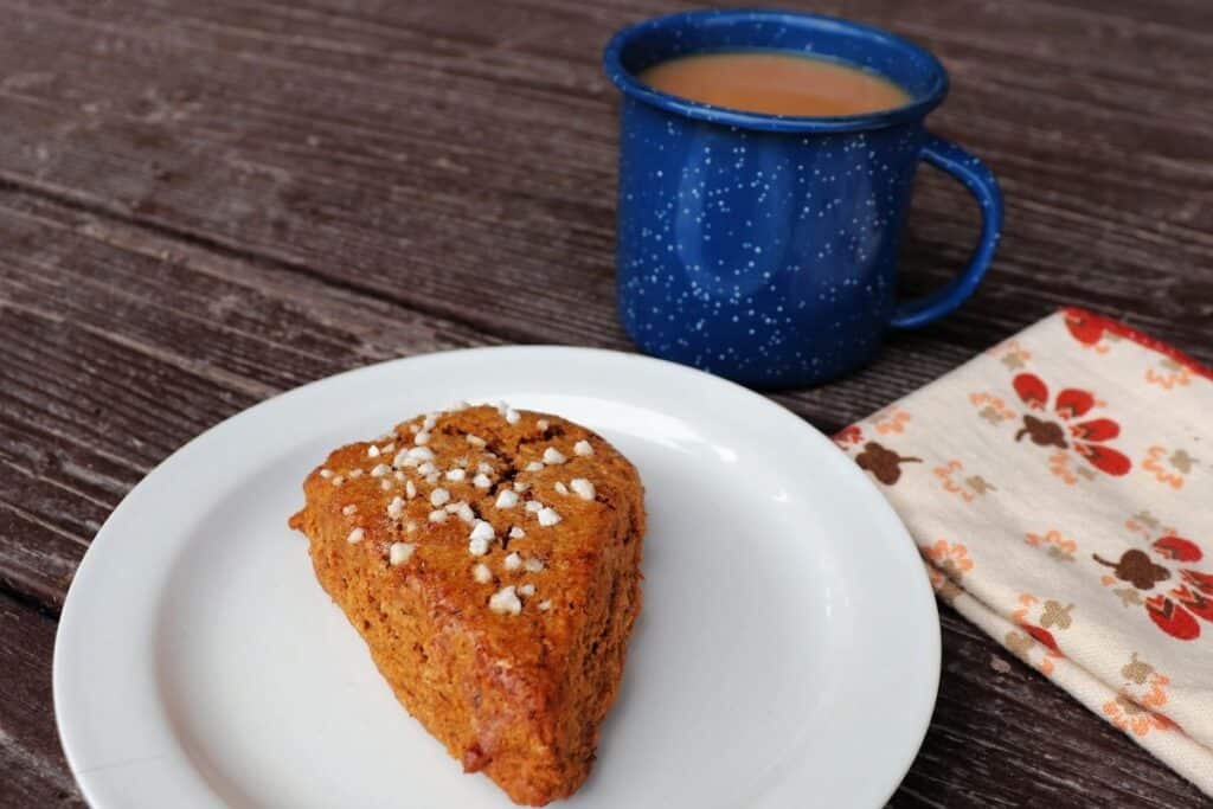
Do you know how wide the speckled enamel mug located at (777, 206) is? Answer: Probably around 9.8 centimetres.
Roughly how long would you say the mug rim located at (765, 117) is? Answer: close to 8.7 centimetres
